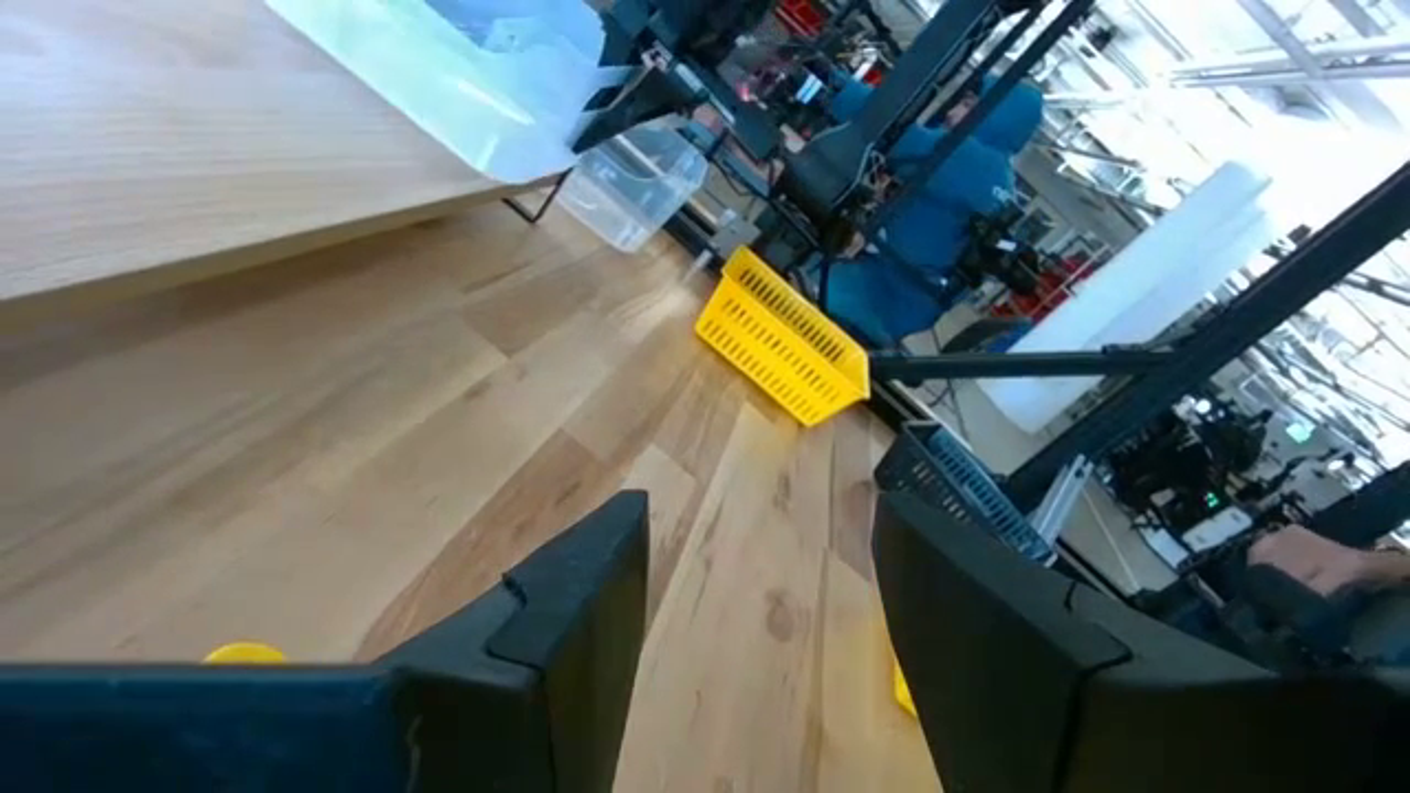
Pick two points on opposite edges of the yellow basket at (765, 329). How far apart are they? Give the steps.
Actual span ≈ 14.2 cm
Edge pixels: (717, 286), (852, 402)
Span in pixels = sqrt((852 - 717)^2 + (402 - 286)^2) = 178 px
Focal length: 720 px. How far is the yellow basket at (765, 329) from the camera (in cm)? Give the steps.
Distance from the camera = focal length * actual span / span in pixels = 720 * 14.2 / 178 = 57.4 cm
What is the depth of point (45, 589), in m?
0.178
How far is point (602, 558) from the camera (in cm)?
8.0
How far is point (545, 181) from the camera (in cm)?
48.8
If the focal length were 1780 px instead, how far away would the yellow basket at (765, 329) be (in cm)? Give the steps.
Distance from the camera = focal length * actual span / span in pixels = 1780 * 14.2 / 178 = 142.0 cm
